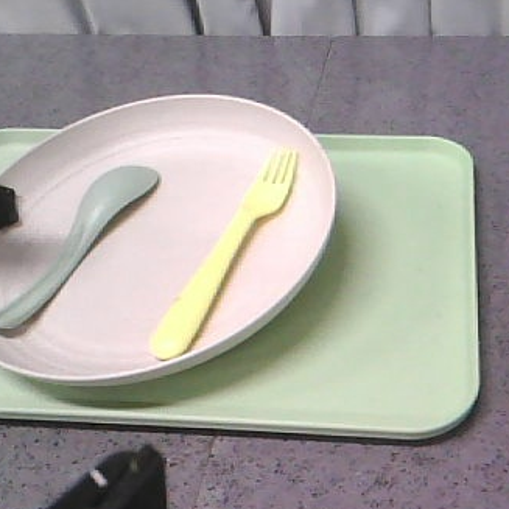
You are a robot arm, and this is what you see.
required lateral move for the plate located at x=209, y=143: Left.
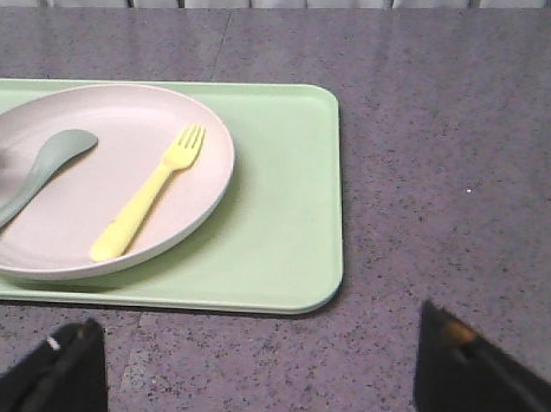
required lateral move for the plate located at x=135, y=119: Left.
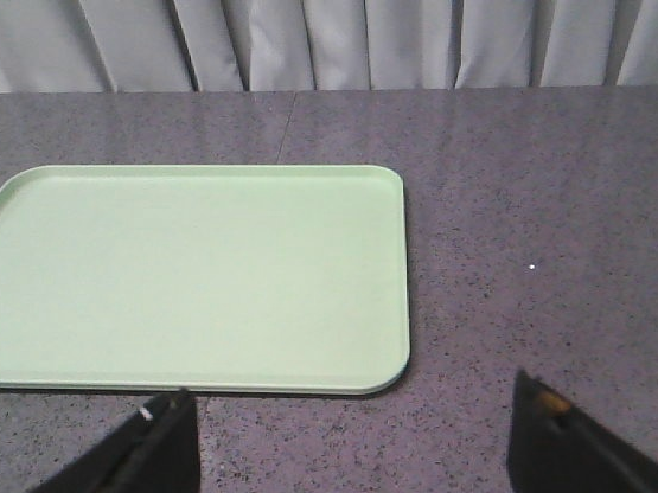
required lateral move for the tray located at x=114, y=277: Left.
